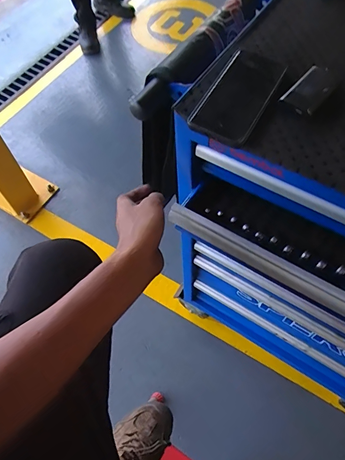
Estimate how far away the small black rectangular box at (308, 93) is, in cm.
49.4
